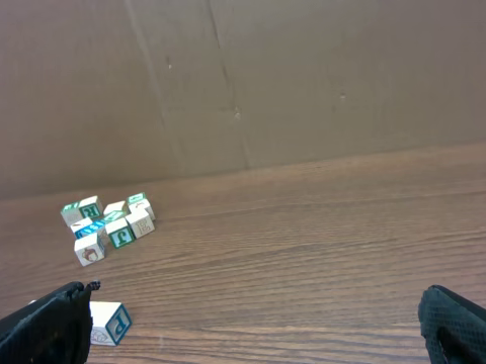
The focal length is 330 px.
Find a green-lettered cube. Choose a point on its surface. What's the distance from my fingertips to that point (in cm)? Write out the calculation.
Where the fingertips would meet: at (262, 301), depth ≈ 9.5 cm
Green-lettered cube: at (118, 229), depth ≈ 48.0 cm
Ahead = object depth - fingertip depth = 48.0 - 9.5 = 38.5 cm
Right of the fingertips ≈ -21.1 cm
Down from the fingertips ≈ 3.6 cm
Straight-line distance = sqrt(ahead^2 + right^2 + down^2) = sqrt(38.5^2 + (-21.1)^2 + 3.6^2) = 44.1 cm
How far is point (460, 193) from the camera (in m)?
0.433
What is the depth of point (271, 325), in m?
0.308
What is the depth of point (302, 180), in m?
0.565
